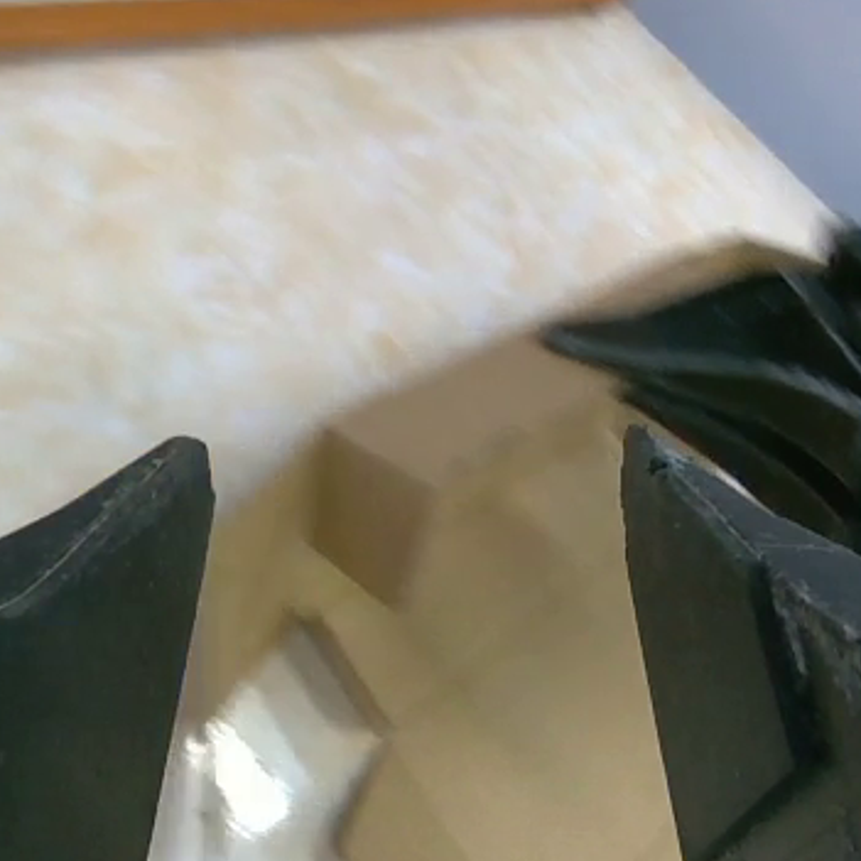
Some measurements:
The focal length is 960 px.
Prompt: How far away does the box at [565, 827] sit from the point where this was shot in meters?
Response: 0.339m

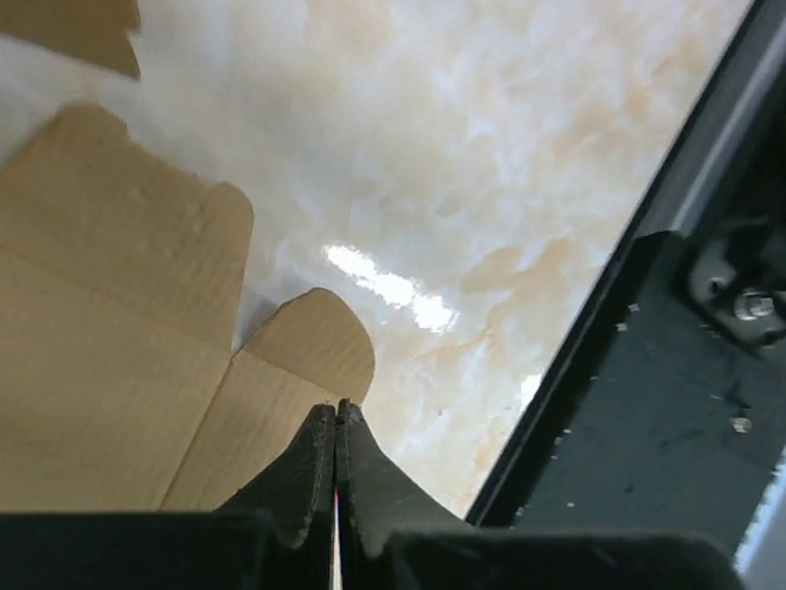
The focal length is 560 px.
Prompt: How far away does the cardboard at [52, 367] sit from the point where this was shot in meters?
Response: 0.167m

